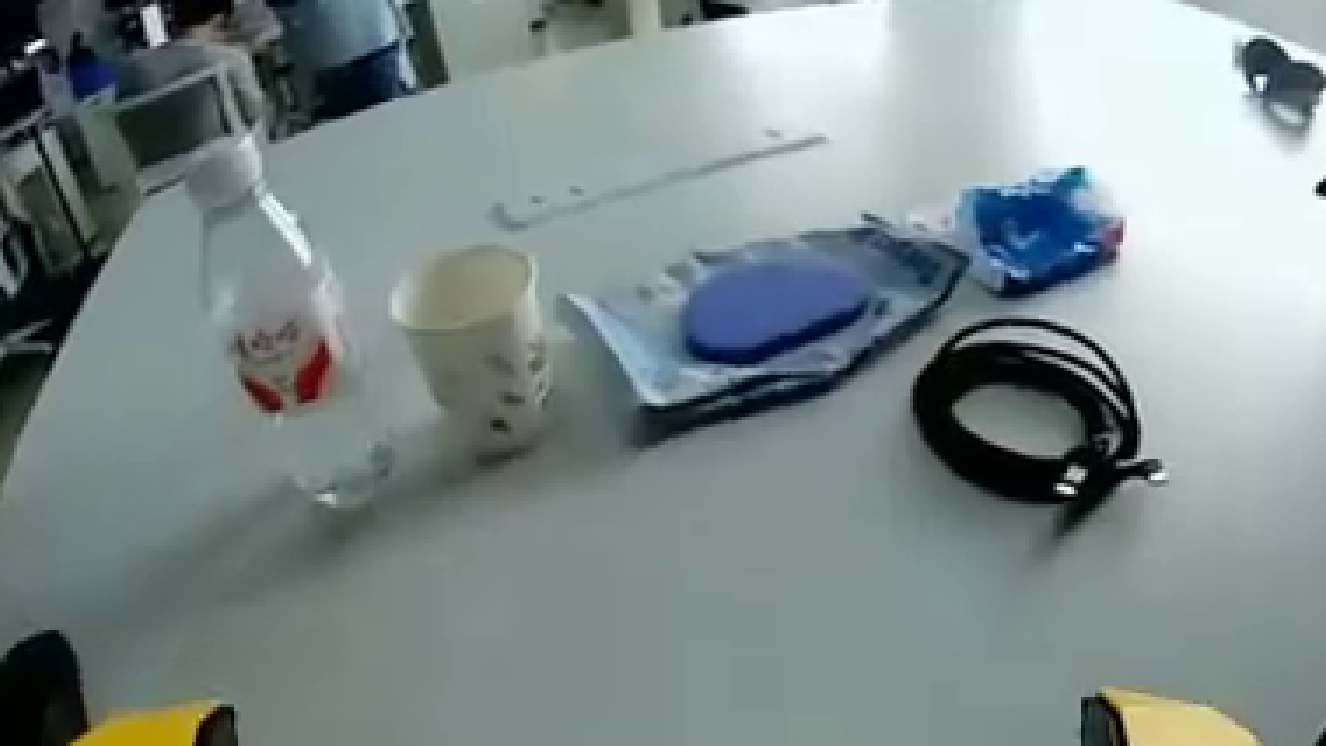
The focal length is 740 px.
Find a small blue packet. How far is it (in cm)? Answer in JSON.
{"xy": [683, 394], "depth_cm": 34.4}
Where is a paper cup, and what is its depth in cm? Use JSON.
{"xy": [481, 281], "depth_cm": 34.7}
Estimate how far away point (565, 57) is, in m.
1.02
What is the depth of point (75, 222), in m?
2.56
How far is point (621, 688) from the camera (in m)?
0.25
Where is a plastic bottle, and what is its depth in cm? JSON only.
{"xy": [271, 288], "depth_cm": 26.9}
